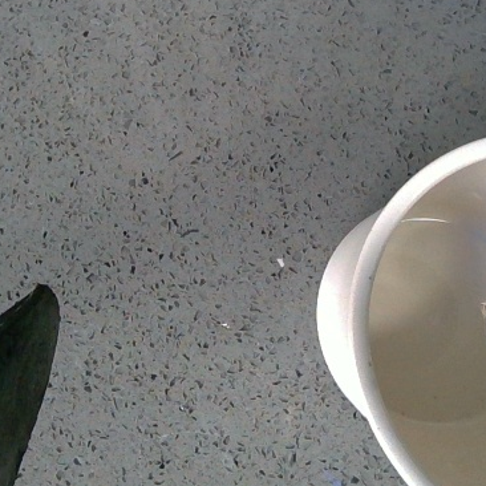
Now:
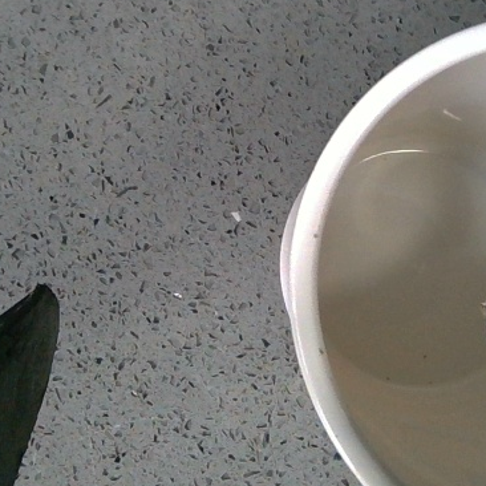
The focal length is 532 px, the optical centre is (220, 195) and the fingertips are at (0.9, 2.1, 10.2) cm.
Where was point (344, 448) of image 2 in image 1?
[391, 448]
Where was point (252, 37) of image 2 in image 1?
[304, 114]
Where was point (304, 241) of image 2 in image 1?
[362, 281]
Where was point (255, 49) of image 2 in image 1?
[306, 124]
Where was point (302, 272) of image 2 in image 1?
[359, 306]
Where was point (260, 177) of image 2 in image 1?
[303, 230]
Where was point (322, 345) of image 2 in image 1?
[370, 360]
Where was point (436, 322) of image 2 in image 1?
[446, 368]
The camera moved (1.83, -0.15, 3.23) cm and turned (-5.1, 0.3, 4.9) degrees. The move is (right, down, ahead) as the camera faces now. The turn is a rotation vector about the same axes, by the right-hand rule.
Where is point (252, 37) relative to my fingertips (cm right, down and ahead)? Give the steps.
Same point in image 1: (304, 114)
Lens distortion: small
Corrected for the turn = (304, 114) rotated by (5.1, -0.3, -4.9) degrees = (293, 58)
Shift in x = 293 - 252 = 41 px
Pixels from centre = 293 - 220 = 73 px
Depth = (focal length × move right - pixels from centre × move ahead) / shift = (532 × 1.83 - 73 × 3.23) / 41 = (973.56 - 235.79) / 41 = 737.77 / 41 = 18.0 cm
Right of the camera = (x - centre x) × depth / focal length = (252 - 220) × 18.0 / 532 = 1.1 cm
Down from the camera = (y - centre y) × depth / focal length = (37 - 195) × 18.0 / 532 = -5.3 cm
Offset = (right, down, depth) - fingertips = (1.1, -5.3, 18.0) - (0.9, 2.1, 10.2) = (0.2, -7.4, 7.8) cm
Between the fingers? no
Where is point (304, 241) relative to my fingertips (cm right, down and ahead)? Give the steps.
Same point in image 1: (362, 281)
Lens distortion: small
Corrected for the turn = (362, 281) rotated by (5.1, -0.3, -4.9) degrees = (362, 221)
Shift in x = 362 - 304 = 58 px
Pixels from centre = 362 - 220 = 142 px
Depth = (focal length × move right - pixels from centre × move ahead) / shift = (532 × 1.83 - 142 × 3.23) / 58 = (973.56 - 458.66) / 58 = 514.9 / 58 = 8.9 cm
Right of the camera = (x - centre x) × depth / focal length = (304 - 220) × 8.9 / 532 = 1.4 cm
Down from the camera = (y - centre y) × depth / focal length = (241 - 195) × 8.9 / 532 = 0.8 cm
Offset = (right, down, depth) - fingertips = (1.4, 0.8, 8.9) - (0.9, 2.1, 10.2) = (0.5, -1.3, -1.3) cm
Between the fingers? no
